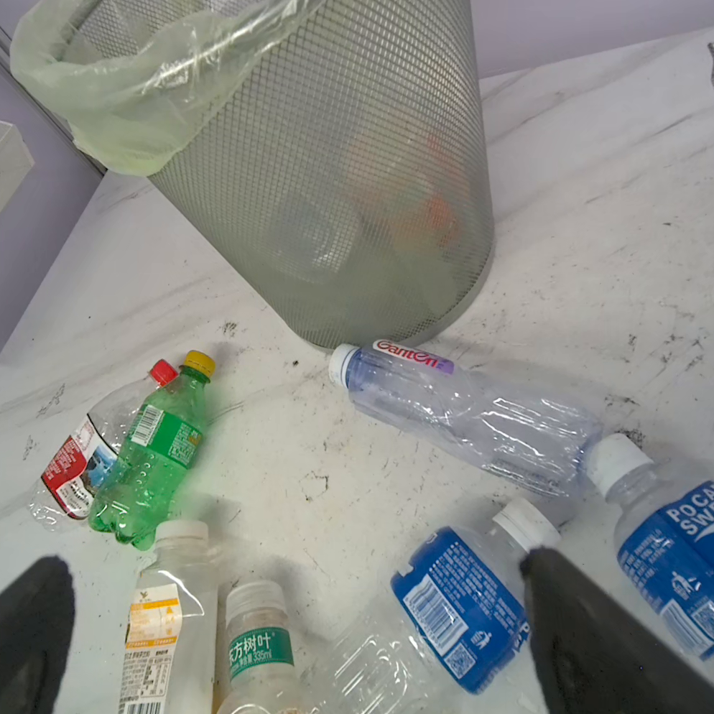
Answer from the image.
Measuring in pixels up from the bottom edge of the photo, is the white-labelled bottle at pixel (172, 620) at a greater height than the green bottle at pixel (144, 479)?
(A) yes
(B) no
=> (B)
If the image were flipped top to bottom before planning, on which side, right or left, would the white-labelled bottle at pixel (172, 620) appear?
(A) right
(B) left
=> (B)
